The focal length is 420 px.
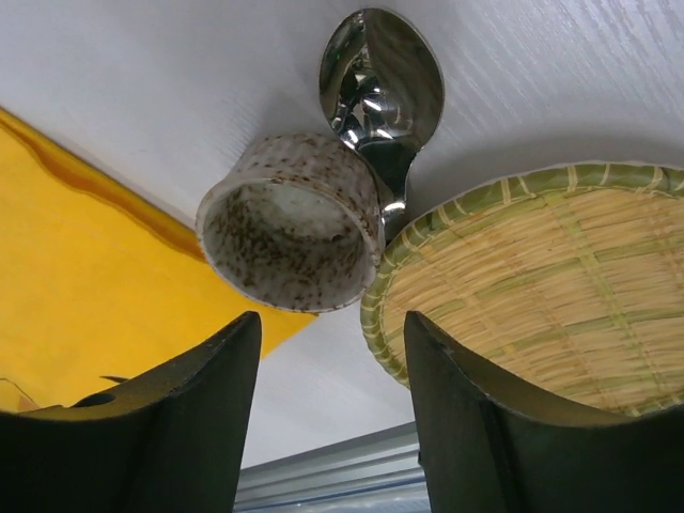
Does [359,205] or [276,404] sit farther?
[276,404]

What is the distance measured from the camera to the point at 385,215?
0.584ft

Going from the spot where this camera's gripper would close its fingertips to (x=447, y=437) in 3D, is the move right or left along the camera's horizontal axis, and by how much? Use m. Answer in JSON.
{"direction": "right", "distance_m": 0.027}

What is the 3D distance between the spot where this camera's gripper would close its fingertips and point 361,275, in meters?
0.03

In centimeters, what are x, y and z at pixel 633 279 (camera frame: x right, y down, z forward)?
(12.4, 0.8, 17.6)

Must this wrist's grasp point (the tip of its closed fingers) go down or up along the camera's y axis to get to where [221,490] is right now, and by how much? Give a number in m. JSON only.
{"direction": "down", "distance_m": 0.035}

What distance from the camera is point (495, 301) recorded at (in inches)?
7.98

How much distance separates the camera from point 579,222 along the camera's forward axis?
15.8cm

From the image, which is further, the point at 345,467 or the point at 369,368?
the point at 345,467

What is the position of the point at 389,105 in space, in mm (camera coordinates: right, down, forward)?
(16, -53, 142)

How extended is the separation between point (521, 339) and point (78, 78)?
23.6 centimetres

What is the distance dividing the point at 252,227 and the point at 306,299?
0.133 ft

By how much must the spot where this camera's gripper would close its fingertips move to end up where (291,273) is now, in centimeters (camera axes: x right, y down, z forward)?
(-2.0, -1.4, 4.9)

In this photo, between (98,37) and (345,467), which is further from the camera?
(345,467)

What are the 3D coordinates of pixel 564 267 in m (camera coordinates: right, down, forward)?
(0.096, 0.003, 0.179)

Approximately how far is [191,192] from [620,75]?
175mm

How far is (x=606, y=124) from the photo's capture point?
143mm

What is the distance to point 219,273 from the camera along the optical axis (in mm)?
173

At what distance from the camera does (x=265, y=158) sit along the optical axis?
0.15 meters

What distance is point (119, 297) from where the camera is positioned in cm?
26.7

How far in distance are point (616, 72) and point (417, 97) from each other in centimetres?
6.2

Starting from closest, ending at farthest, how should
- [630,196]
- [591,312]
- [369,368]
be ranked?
1. [630,196]
2. [591,312]
3. [369,368]

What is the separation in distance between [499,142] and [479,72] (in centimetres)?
2.8

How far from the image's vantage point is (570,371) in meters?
0.23

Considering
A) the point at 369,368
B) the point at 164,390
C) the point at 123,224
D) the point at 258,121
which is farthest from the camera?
the point at 369,368

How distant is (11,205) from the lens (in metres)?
0.22

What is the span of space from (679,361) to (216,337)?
0.22m
